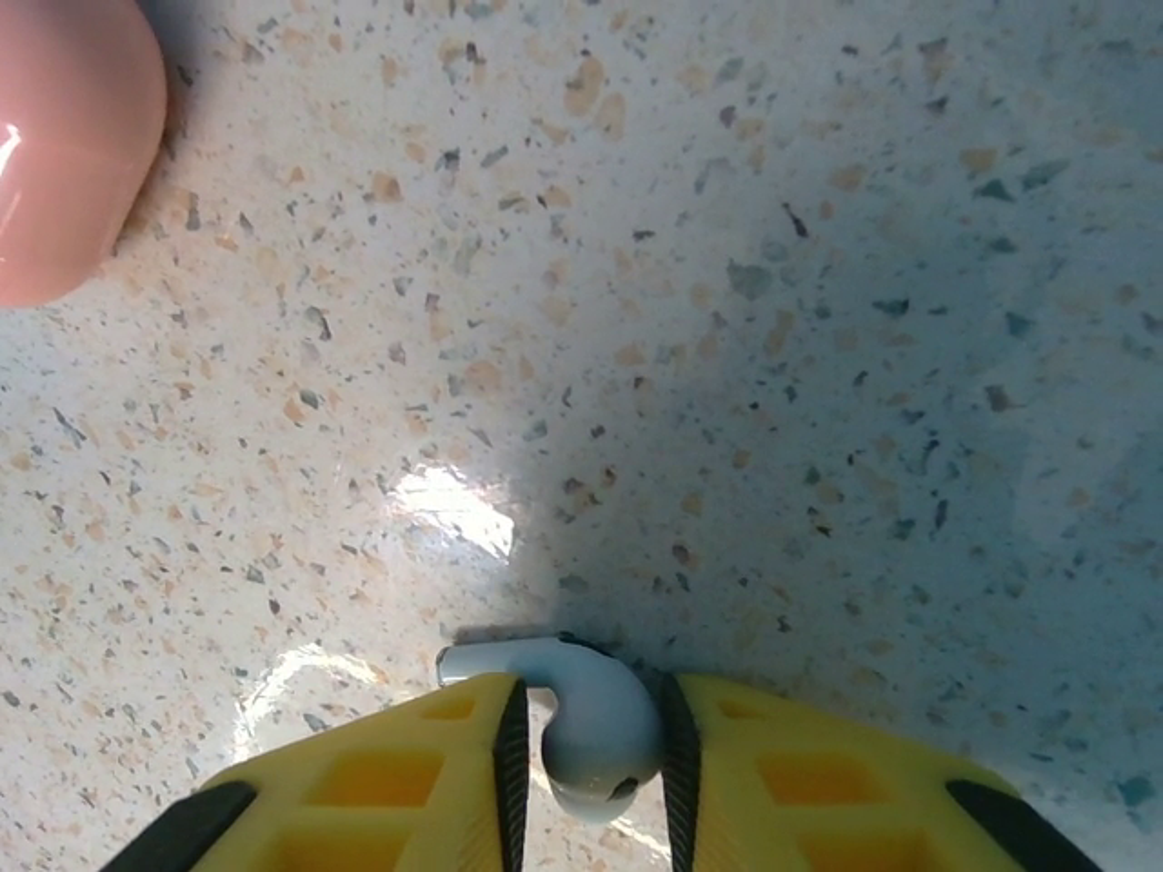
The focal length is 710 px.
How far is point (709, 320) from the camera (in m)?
0.076
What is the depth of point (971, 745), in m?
0.082
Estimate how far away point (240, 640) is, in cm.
11.2
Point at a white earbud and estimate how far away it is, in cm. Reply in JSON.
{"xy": [586, 714], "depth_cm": 8.5}
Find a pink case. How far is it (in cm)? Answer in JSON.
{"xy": [64, 148], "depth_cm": 7.4}
